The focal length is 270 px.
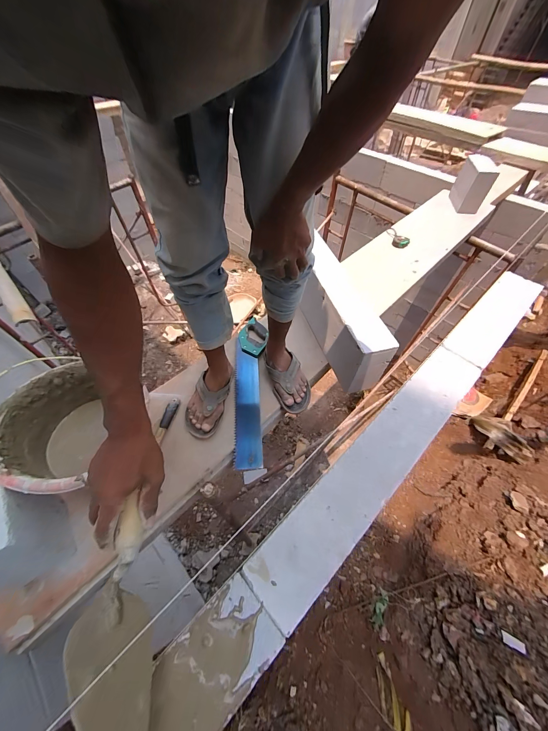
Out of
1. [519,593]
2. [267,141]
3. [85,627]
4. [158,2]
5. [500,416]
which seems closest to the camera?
[158,2]

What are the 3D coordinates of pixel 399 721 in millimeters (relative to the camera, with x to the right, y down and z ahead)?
(535, 1524, 1172)

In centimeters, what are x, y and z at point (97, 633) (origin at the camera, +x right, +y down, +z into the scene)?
(-18.5, 28.1, 28.7)

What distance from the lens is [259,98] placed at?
38.5cm

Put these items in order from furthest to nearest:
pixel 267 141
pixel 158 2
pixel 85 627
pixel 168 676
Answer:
pixel 267 141 → pixel 168 676 → pixel 85 627 → pixel 158 2

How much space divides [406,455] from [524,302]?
21.71 inches

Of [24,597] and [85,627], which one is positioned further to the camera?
[24,597]

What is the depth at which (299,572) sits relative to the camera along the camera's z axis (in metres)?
0.386

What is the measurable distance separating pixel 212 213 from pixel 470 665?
1.986 m

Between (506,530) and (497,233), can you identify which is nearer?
(506,530)

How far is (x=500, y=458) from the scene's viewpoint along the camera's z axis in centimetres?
189.5

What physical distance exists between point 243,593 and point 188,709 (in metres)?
0.113

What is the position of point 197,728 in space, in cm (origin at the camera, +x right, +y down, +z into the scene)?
(-8.3, 39.6, 29.8)

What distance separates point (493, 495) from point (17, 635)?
217.9 centimetres

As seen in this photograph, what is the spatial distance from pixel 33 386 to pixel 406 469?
0.754 meters

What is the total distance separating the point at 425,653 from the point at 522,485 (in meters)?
1.061

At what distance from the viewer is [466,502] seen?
5.665 ft

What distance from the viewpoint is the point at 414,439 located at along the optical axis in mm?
498

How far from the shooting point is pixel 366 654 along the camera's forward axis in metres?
1.391

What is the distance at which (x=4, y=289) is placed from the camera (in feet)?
3.819

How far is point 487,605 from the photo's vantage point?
130.9 centimetres

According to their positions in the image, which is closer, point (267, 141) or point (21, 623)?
point (267, 141)

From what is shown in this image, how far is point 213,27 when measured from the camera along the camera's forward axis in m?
0.163
